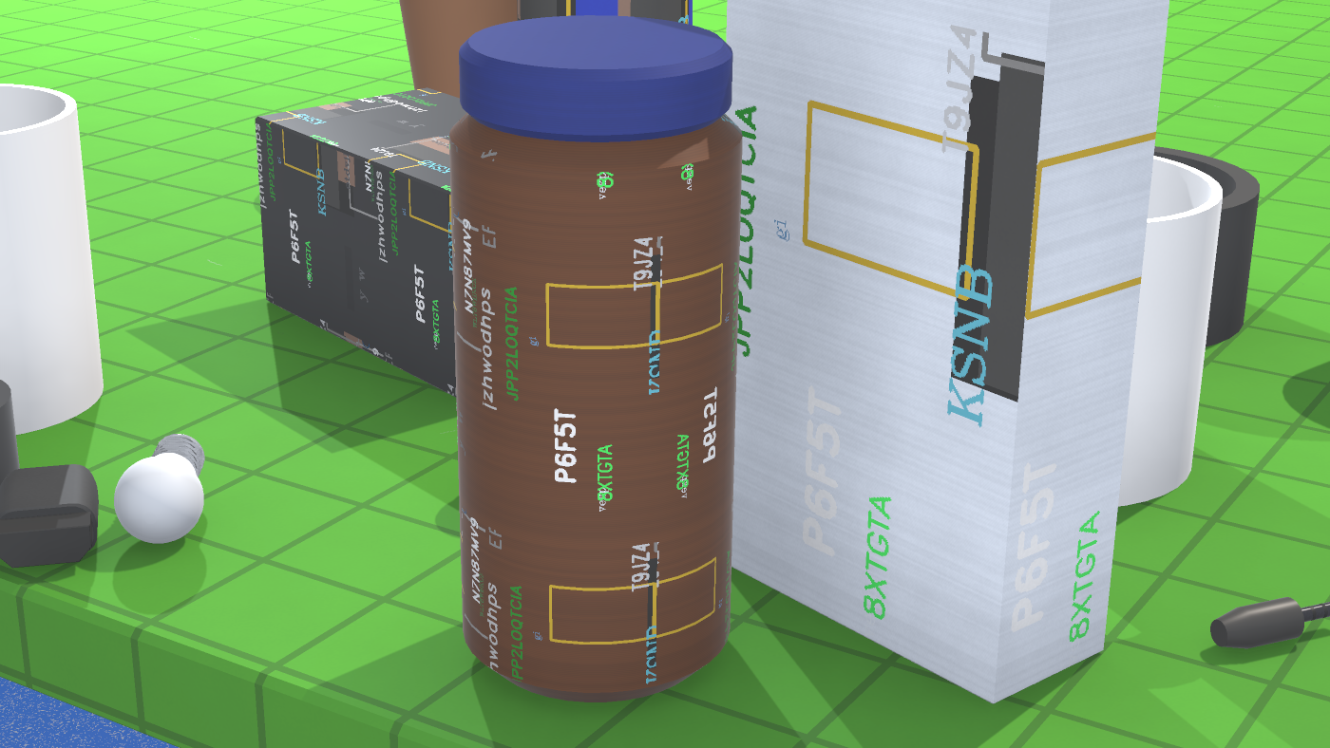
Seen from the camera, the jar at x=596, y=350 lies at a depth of 425 mm.
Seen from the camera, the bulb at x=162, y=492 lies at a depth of 523 mm.
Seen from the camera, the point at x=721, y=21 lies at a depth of 1177 mm.
